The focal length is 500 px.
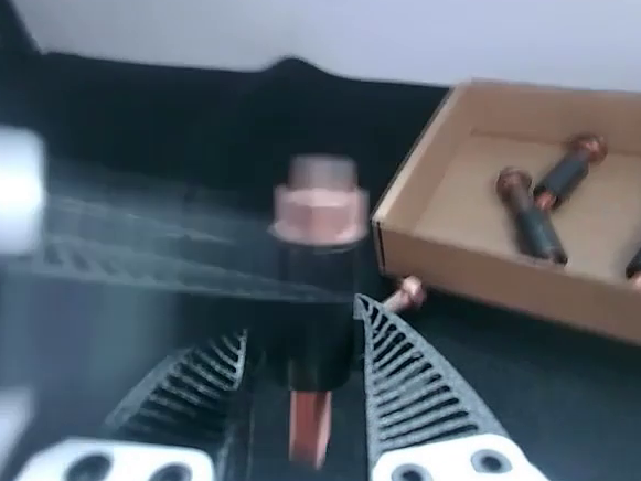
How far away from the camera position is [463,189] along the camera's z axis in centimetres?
31.8

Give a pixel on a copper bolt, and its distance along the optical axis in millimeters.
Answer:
(317, 211), 111 millimeters

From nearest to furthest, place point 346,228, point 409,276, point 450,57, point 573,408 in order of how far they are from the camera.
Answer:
point 346,228 → point 573,408 → point 409,276 → point 450,57

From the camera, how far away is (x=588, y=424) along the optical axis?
0.685ft

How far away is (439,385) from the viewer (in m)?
0.095

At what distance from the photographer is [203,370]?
0.320 ft

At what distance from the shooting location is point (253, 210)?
0.339 m

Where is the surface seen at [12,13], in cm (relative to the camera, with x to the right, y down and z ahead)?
(-37.9, -27.9, 60.9)

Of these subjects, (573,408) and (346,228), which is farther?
(573,408)

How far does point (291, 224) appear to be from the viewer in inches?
4.50

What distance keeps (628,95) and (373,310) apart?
26.7 centimetres

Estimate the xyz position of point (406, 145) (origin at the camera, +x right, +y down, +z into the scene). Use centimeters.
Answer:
(6.3, -7.0, 36.6)

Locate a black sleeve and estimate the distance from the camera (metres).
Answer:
(302, 324), 0.116 metres

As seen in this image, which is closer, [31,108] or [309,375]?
[309,375]

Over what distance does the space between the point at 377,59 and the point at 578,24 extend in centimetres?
15.7

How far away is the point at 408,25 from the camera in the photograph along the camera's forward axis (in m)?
0.403

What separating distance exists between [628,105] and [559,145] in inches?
1.78

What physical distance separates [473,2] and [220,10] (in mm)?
240

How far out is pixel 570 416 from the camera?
0.696 feet
